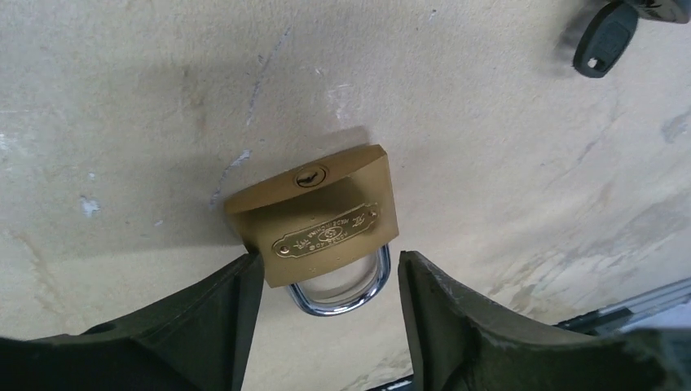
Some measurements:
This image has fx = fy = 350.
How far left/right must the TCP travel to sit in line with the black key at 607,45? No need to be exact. right: 11 centimeters
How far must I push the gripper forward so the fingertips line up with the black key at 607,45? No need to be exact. around 6 centimeters
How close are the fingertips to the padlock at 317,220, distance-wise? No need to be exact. around 2 centimeters
